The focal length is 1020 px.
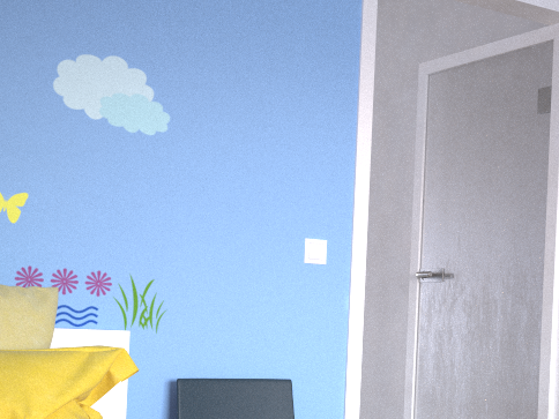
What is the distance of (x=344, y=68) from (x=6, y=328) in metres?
1.45

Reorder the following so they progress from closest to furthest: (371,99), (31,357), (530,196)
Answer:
(31,357) < (371,99) < (530,196)

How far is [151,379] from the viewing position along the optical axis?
308 centimetres

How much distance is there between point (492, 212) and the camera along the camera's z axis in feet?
13.9

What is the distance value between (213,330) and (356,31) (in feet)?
3.65

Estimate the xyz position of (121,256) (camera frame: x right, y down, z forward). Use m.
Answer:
(-0.46, 0.14, 3.07)

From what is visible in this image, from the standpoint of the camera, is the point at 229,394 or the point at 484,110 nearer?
the point at 229,394

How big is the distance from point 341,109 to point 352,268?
1.73 ft

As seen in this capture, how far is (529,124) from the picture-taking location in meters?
4.11

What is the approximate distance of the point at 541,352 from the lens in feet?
12.8

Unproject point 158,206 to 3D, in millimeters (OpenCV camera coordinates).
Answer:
(-356, -7, 3132)

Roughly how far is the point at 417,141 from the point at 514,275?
3.03ft

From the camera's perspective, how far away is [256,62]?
10.9ft

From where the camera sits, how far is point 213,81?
324 cm

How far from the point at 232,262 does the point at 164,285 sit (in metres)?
0.23

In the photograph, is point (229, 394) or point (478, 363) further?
point (478, 363)

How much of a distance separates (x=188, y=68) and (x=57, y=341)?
917 millimetres

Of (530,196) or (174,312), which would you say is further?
(530,196)

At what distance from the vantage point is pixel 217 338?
3.18m

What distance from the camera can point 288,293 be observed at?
3.30m

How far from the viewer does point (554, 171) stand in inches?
155

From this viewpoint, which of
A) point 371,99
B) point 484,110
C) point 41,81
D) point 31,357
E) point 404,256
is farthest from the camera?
point 404,256

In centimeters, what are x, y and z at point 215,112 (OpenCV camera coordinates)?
(-19, -29, 324)
